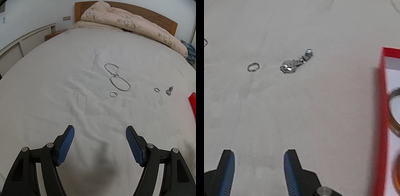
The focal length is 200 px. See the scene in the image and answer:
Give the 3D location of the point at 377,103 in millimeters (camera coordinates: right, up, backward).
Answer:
(103, -6, -252)

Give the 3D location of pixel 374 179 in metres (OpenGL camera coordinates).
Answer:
(0.082, -0.086, -0.190)

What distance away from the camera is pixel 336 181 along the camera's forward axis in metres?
0.193

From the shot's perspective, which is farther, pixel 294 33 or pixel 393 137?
pixel 294 33

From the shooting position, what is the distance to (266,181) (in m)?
0.197

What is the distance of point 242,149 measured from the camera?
0.223 m

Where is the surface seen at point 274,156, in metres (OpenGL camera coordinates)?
(-0.030, -0.067, -0.216)

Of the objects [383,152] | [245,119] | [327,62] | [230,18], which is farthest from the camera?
[230,18]

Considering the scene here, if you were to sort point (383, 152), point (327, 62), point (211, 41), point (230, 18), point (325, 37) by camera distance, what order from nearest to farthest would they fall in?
point (383, 152), point (327, 62), point (325, 37), point (211, 41), point (230, 18)

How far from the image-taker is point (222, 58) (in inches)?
13.38

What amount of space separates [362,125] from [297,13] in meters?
0.304

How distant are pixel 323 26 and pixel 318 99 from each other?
7.35 inches

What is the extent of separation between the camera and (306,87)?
0.912 feet

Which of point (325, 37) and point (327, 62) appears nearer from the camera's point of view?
point (327, 62)

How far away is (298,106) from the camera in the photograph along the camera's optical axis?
258 millimetres

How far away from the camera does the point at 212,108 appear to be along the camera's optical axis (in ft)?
0.874

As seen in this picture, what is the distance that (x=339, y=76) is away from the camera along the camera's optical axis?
287 millimetres

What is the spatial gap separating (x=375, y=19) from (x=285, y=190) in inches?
14.78

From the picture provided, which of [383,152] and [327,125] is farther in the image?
[327,125]

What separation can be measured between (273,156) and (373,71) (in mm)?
193

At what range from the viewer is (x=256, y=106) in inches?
10.31

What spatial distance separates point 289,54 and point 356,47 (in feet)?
0.392

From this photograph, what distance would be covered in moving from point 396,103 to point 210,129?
253mm
